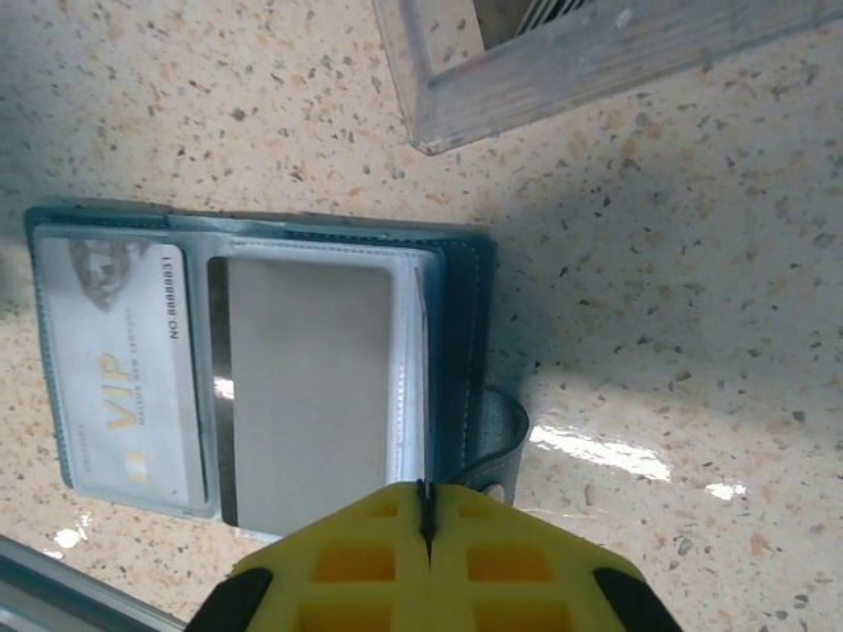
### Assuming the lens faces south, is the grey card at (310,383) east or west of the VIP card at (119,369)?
west

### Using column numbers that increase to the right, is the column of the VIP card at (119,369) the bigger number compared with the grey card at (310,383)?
no

